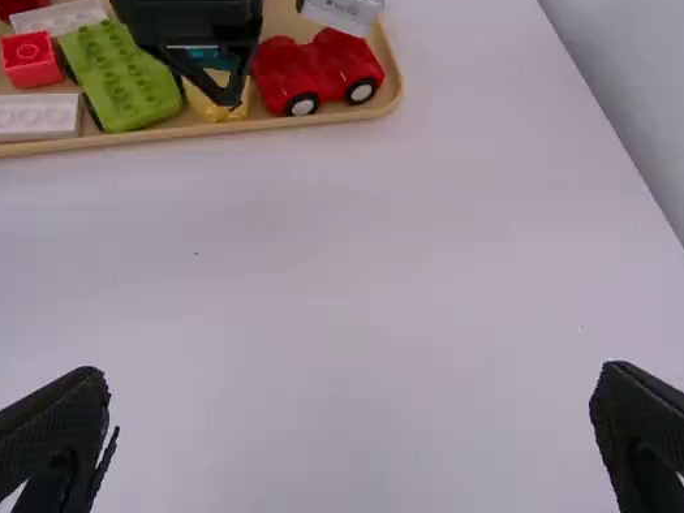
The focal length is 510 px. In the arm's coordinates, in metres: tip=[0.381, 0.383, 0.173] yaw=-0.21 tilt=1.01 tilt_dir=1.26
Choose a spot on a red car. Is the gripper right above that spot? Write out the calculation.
Red car: at (299, 77)
Spot straight below the gripper: (295, 476)
Error right in the image ≈ -0.012 m
Error up in the image ≈ 0.251 m
Image right, in the arm's axes = (cos(yaw), sin(yaw)) = (cos(-0.21), sin(-0.21)) = (0.978, -0.208)
Image up, in the arm's axes = (-sin(yaw), cos(yaw)) = (0.208, 0.978)
Move = error right × image right + error up × image up = -0.012 × (0.978, -0.208) + 0.251 × (0.208, 0.978) = (0.040, 0.248) m
New position = tip + move = (0.381, 0.383) + (0.040, 0.248) = (0.421, 0.631) m
Length of the move = √(0.040² + 0.248²) = 0.251 m
Lined up (within 0.02 m)? 0.251 ≥ 0.02, so no
